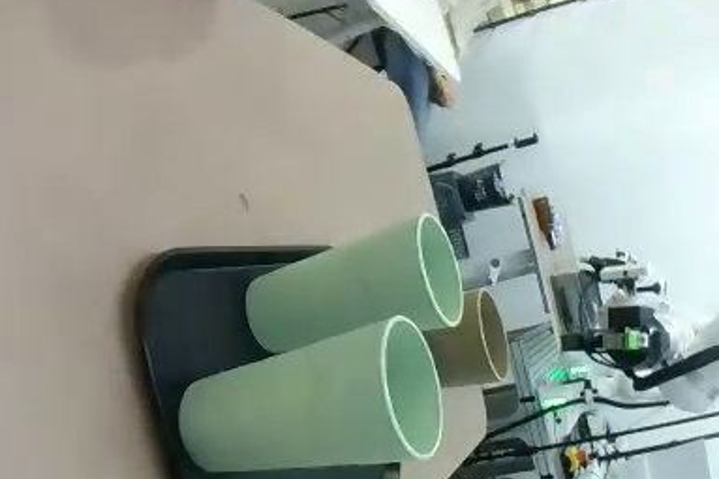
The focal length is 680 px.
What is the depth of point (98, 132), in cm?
39.4
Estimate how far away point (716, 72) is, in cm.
298.7
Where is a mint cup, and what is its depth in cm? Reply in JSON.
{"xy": [351, 397], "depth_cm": 37.3}
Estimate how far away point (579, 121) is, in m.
3.234
